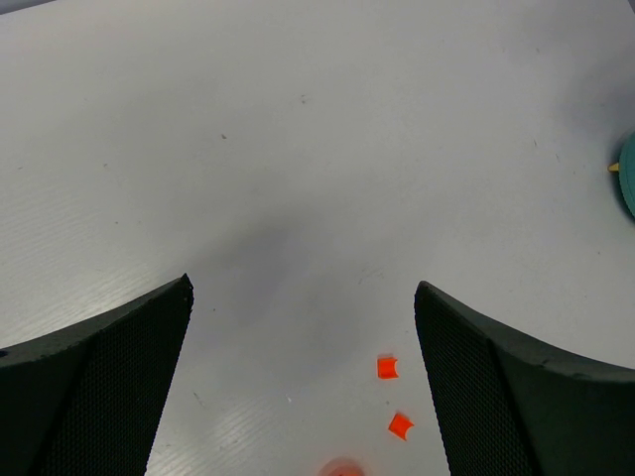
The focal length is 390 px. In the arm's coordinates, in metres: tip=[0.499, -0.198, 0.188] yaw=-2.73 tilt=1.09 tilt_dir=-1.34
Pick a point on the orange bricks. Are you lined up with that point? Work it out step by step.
Orange bricks: at (387, 367)
Going straight down, the gripper lands at: (240, 297)
Error right in the image ≈ 0.132 m
Error up in the image ≈ -0.059 m
Image right, in the arm's axes = (cos(yaw), sin(yaw)) = (cos(-2.73), sin(-2.73)) = (-0.916, -0.400)
Image up, in the arm's axes = (-sin(yaw), cos(yaw)) = (0.400, -0.916)
Move = error right · image right + error up · image up = 0.132 · (-0.916, -0.400) + (-0.059) · (0.400, -0.916) = (-0.145, 0.001) m
Goal = tip + move = (0.499, -0.198) + (-0.145, 0.001) = (0.354, -0.197) m
Length of the move = √((-0.145)² + 0.001²) = 0.145 m
Lined up (within 0.02 m)? 0.145 ≥ 0.02, so no
